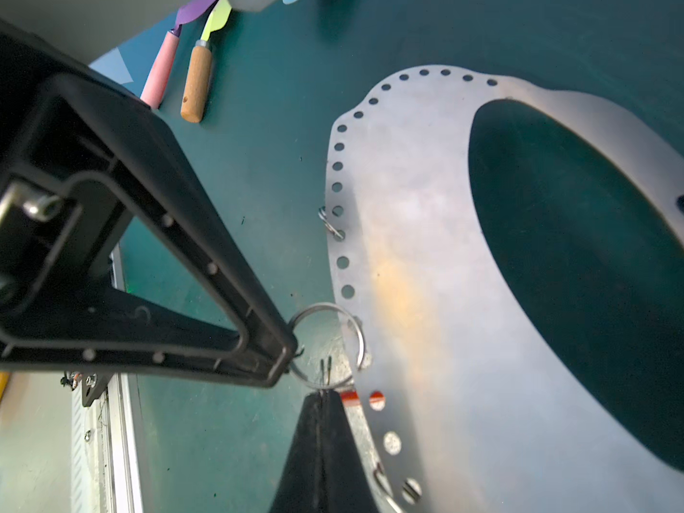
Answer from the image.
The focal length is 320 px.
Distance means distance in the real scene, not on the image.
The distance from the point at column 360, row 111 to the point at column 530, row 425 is 0.128 m.
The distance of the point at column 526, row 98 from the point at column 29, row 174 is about 0.168 m.
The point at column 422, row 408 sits 0.098 m from the camera.
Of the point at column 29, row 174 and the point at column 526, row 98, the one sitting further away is the point at column 526, row 98.
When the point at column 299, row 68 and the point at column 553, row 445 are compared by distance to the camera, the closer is the point at column 553, row 445.
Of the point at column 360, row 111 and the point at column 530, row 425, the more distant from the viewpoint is the point at column 360, row 111.
